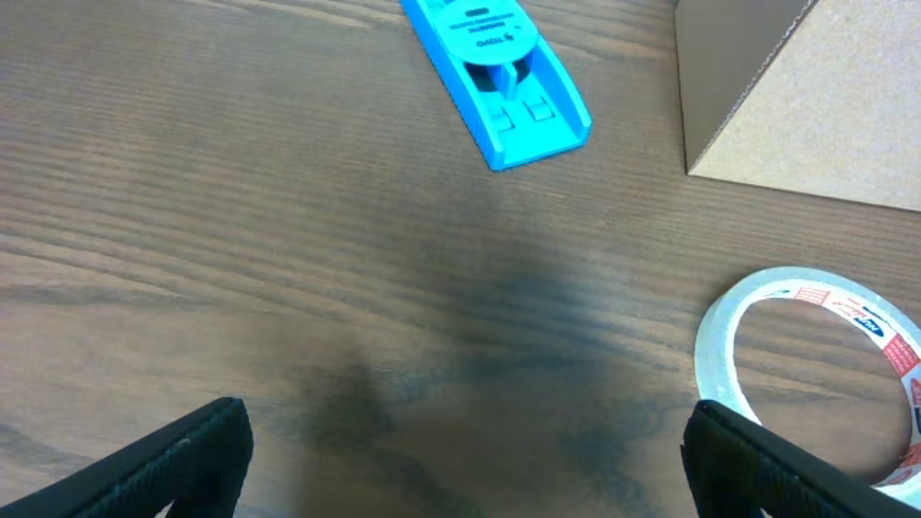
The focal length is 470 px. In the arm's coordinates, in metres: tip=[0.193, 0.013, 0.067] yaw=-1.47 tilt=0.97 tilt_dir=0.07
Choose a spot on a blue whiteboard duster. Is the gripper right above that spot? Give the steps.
Blue whiteboard duster: at (513, 92)
Going straight down, the gripper lands at: (450, 464)
Gap right in the image ≈ 0.027 m
Gap up in the image ≈ 0.172 m
Image right, in the arm's axes = (cos(yaw), sin(yaw)) = (cos(-1.47), sin(-1.47)) = (0.101, -0.995)
Image up, in the arm's axes = (-sin(yaw), cos(yaw)) = (0.995, 0.101)
Move = gap right × image right + gap up × image up = 0.027 × (0.101, -0.995) + 0.172 × (0.995, 0.101) = (0.174, -0.009) m
New position = tip + move = (0.193, 0.013) + (0.174, -0.009) = (0.367, 0.004) m
Length of the move = √(0.174² + (-0.009)²) = 0.174 m
Lined up (within 0.02 m)? 0.174 ≥ 0.02, so no
